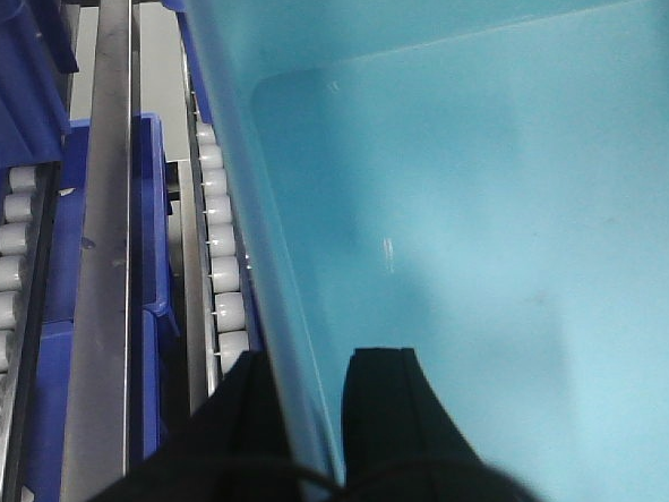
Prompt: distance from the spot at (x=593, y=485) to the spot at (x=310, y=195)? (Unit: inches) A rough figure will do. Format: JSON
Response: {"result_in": 5}

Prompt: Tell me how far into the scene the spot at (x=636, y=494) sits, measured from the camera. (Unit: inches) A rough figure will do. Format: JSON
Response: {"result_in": 8}

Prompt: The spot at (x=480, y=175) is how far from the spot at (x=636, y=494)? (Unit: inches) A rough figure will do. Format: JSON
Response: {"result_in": 5}

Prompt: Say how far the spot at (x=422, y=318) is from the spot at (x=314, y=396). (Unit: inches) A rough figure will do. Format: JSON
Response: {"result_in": 2}

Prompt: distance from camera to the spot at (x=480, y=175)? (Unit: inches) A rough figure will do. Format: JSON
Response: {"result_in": 8}

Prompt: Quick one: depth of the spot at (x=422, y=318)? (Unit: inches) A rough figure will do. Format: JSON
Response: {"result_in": 8}

